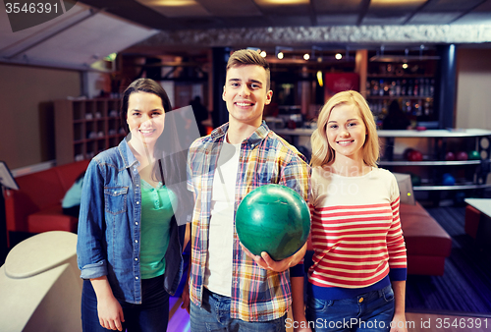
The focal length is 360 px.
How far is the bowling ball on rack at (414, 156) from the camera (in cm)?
594.1
